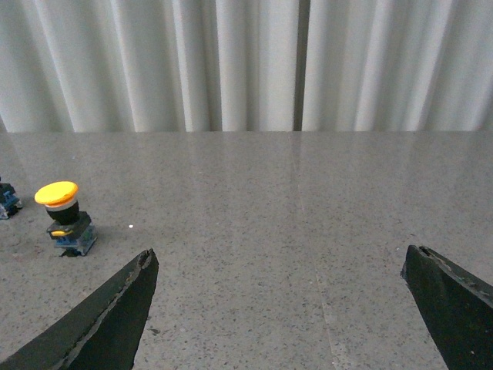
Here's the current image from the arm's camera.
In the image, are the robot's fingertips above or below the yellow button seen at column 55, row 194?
below
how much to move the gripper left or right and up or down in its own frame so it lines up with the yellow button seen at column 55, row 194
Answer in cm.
left by 20.1, then down by 8.9
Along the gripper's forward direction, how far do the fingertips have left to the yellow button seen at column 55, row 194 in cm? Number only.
18.6
